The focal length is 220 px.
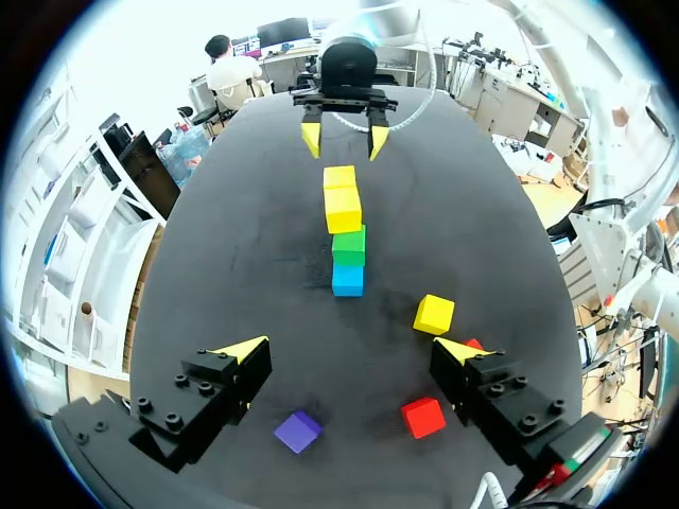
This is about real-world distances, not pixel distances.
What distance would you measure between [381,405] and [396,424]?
0.027m

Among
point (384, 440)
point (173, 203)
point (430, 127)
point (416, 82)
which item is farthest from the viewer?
point (416, 82)

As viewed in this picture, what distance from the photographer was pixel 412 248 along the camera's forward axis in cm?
26.8

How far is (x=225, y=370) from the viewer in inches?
2.42

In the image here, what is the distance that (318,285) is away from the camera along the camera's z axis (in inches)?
9.78

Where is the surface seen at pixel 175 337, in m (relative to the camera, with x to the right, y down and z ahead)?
(-0.229, 0.103, 0.215)

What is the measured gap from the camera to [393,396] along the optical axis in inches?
7.42

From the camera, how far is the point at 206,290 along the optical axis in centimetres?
24.8

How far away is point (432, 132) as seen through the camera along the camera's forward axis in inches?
16.03

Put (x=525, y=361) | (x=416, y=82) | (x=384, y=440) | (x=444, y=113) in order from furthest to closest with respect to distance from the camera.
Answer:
1. (x=416, y=82)
2. (x=444, y=113)
3. (x=525, y=361)
4. (x=384, y=440)

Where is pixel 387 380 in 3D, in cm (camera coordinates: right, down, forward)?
(3.8, 12.0, 19.7)

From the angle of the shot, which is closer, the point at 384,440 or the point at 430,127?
the point at 384,440

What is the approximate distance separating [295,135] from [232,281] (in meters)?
0.330

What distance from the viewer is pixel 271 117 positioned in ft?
1.547

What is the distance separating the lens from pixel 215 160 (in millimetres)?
389

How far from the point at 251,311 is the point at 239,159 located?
0.319m

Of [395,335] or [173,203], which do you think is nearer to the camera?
[395,335]

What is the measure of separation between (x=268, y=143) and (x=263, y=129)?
81 millimetres

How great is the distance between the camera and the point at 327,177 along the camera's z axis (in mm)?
203

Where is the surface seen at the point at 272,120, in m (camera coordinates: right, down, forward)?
(-0.195, -0.351, 0.460)

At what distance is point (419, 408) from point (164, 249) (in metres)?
0.420

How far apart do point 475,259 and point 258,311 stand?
0.903 ft

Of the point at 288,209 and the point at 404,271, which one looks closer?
the point at 404,271
